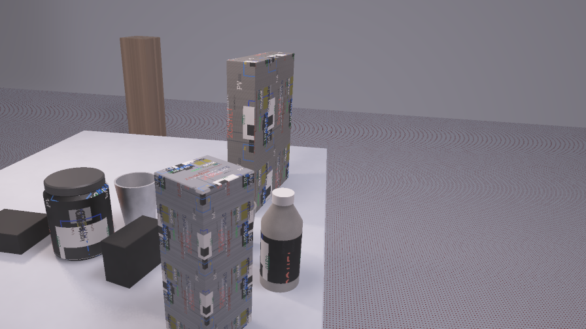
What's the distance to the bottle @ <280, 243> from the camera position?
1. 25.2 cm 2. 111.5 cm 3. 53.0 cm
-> 3.
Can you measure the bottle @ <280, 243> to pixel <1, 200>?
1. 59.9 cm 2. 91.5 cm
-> 1.
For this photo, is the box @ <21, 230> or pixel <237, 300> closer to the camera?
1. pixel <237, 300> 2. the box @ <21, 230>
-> 1.
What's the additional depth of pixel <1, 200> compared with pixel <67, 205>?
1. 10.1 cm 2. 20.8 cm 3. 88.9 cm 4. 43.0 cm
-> 2.
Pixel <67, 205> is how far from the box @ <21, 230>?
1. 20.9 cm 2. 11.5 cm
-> 2.
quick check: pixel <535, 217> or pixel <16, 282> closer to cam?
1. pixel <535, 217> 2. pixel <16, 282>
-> 2.
